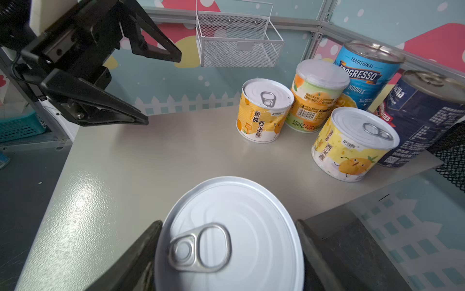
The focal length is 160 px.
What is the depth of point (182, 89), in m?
0.68
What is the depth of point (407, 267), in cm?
47.8
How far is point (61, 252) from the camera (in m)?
0.14
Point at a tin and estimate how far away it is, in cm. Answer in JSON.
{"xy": [267, 99], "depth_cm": 22.4}
